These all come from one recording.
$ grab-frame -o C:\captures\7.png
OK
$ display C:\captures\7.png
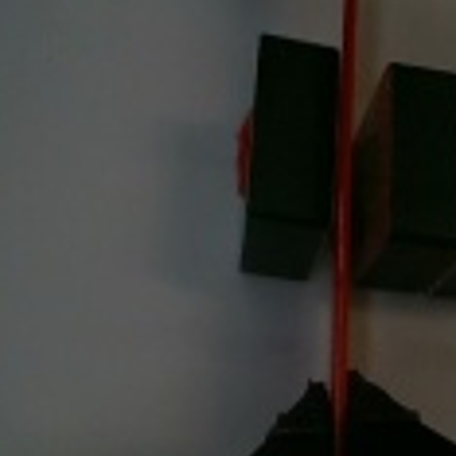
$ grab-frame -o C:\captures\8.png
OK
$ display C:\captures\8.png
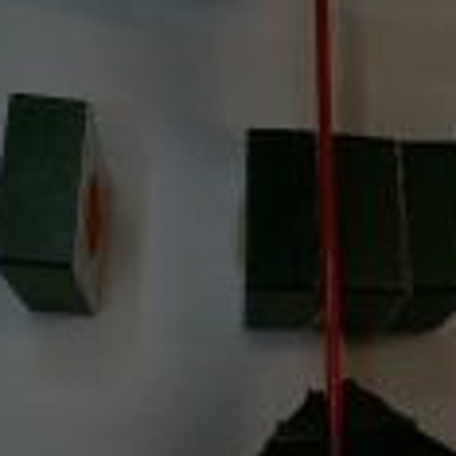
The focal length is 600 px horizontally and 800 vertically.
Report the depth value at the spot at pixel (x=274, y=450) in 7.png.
10.3 cm.
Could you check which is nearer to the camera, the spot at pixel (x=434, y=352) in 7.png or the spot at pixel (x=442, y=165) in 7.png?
The spot at pixel (x=442, y=165) in 7.png.
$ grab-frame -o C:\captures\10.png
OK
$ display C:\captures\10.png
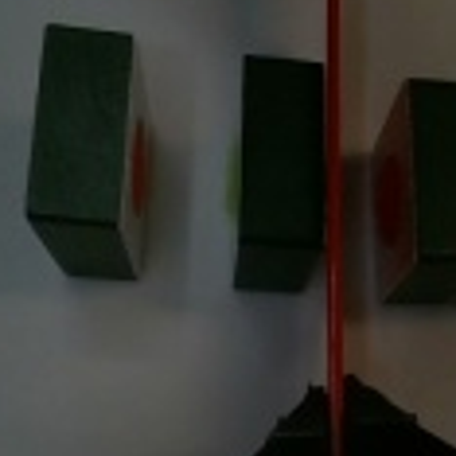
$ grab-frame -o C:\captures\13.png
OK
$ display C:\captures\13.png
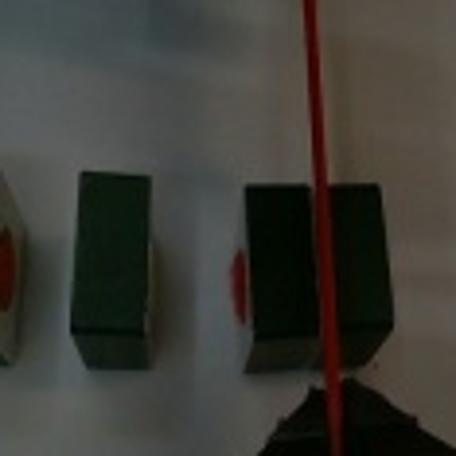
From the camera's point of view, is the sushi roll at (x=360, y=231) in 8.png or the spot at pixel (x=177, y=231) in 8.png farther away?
The spot at pixel (x=177, y=231) in 8.png.
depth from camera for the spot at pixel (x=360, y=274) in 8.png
15.5 cm.
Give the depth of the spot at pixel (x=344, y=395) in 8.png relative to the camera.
12.2 cm.
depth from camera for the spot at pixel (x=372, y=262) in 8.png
15.6 cm.
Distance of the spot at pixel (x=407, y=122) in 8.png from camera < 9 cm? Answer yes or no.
No.
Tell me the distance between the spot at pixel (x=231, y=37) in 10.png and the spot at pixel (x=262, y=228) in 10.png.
6.6 cm.
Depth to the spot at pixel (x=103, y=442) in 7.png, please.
15.2 cm.
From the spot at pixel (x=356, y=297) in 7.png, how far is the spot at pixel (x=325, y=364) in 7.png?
1.7 cm.
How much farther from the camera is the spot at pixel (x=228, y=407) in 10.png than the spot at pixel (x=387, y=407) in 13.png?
3.9 cm.
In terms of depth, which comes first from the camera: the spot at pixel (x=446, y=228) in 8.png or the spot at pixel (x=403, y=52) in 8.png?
The spot at pixel (x=446, y=228) in 8.png.
